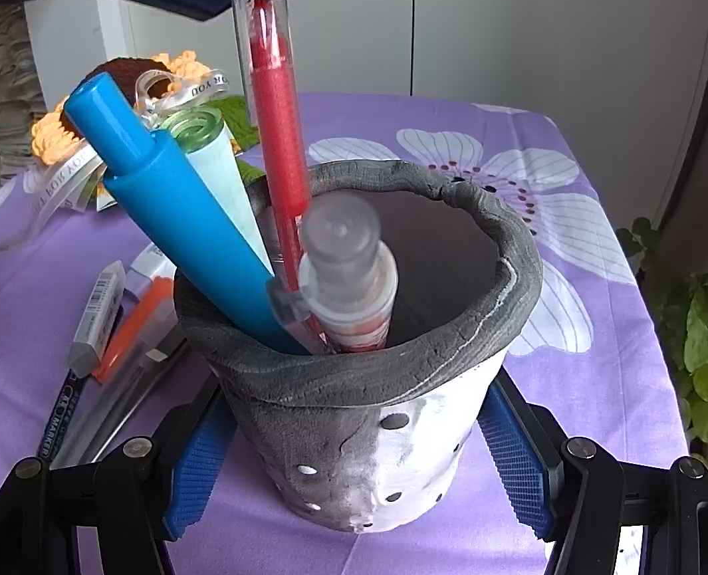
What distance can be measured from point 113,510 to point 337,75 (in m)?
0.67

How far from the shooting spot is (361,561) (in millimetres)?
114

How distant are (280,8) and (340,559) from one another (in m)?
0.15

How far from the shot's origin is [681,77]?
1.514ft

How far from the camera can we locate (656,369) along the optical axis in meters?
0.16

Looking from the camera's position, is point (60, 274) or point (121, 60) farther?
point (121, 60)

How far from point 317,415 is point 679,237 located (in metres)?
0.90

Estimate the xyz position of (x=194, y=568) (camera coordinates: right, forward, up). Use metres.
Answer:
(-0.054, 0.109, -0.097)

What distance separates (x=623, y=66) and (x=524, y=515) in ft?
2.31

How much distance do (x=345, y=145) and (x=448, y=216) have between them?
256 mm

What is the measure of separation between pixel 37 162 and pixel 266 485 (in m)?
0.45

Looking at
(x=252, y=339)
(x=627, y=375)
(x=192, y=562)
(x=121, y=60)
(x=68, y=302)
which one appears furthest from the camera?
(x=121, y=60)

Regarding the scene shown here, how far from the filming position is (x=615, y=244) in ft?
0.74

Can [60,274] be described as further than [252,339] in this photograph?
Yes

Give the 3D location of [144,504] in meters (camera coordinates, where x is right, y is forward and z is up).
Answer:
(-0.038, 0.060, -0.040)

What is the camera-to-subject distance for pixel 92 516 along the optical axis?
0.201ft

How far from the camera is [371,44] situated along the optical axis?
560 millimetres

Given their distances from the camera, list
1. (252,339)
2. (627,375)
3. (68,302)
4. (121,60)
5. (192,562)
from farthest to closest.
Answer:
(121,60) > (68,302) > (627,375) > (192,562) > (252,339)

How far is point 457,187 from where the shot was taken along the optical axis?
93 millimetres

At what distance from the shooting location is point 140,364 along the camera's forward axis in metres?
0.17

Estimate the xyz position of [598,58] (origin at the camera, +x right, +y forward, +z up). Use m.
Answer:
(0.392, 0.492, 0.358)

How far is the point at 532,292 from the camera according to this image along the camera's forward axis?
6.7cm
